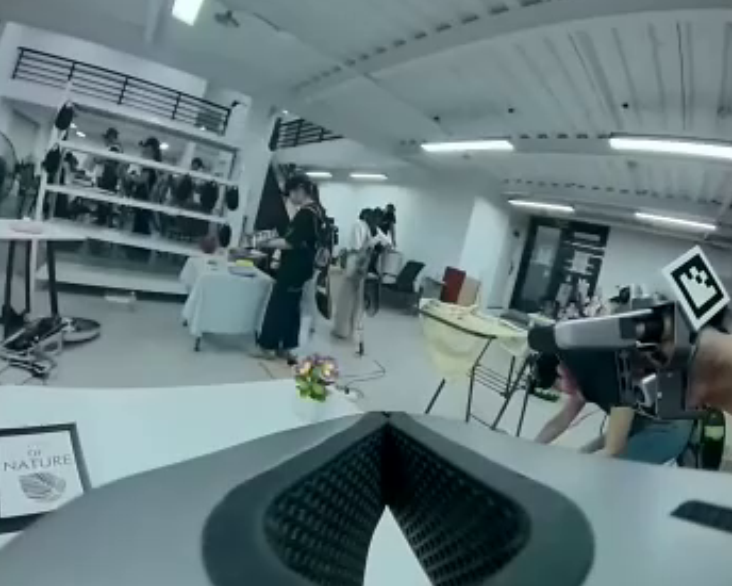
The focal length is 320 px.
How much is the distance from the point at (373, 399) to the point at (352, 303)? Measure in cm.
141 cm

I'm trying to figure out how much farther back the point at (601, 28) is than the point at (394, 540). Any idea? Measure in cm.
92 cm

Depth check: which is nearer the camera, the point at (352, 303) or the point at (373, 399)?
the point at (373, 399)

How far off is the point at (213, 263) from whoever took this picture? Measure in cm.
262 cm

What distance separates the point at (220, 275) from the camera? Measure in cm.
245 cm

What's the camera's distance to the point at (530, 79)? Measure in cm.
228 cm

